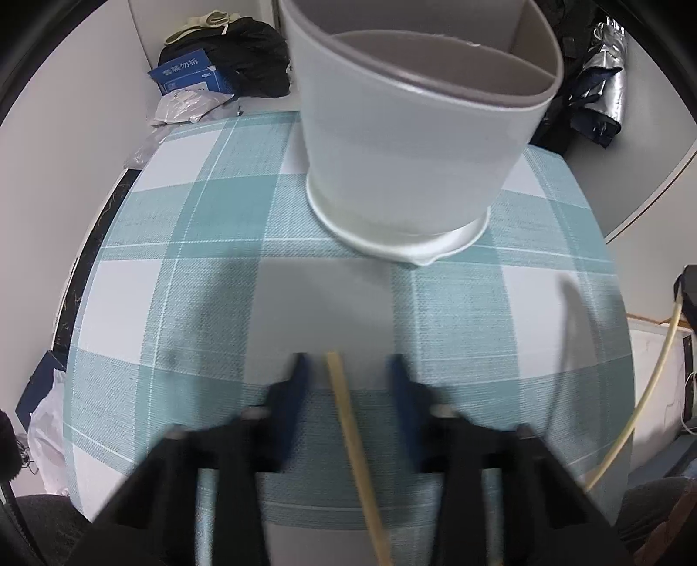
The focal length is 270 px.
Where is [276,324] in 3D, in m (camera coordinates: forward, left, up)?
(0.132, 0.036, -0.014)

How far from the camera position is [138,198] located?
0.166 metres

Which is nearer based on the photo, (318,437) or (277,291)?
(318,437)

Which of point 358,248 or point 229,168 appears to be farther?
point 229,168

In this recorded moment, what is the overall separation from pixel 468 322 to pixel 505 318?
0.082 ft

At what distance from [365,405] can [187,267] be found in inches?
5.06

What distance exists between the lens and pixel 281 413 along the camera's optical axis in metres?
0.078

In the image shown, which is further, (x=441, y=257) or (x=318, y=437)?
(x=441, y=257)

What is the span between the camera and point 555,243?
15.6cm

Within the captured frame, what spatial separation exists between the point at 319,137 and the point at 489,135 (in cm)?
6.6

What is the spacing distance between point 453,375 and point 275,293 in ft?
0.330

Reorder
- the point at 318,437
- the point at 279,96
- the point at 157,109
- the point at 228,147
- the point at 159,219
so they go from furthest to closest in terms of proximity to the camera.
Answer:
the point at 279,96 > the point at 157,109 > the point at 228,147 > the point at 159,219 > the point at 318,437

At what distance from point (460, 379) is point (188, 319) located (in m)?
0.148

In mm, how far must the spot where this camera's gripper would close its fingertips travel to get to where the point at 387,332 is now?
26

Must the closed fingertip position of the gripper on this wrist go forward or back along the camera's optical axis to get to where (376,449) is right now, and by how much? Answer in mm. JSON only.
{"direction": "back", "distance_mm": 21}

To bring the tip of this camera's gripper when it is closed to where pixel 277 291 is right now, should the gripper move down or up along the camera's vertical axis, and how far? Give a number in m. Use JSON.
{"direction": "up", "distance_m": 0.038}

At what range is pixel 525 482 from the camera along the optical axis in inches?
1.80

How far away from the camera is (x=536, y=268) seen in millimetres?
147

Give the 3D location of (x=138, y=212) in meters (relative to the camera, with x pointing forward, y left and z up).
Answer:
(0.160, 0.169, 0.068)

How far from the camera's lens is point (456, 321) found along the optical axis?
0.134 meters

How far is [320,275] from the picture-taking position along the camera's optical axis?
0.470 ft

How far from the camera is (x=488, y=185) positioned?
95 millimetres

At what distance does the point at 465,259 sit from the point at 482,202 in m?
0.047

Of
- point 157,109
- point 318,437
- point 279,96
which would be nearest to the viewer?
point 318,437

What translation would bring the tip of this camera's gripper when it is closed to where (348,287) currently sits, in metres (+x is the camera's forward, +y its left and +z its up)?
(0.010, -0.001, 0.040)

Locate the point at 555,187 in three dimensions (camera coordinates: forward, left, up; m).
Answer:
(0.181, -0.196, 0.104)

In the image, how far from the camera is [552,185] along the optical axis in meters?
0.182
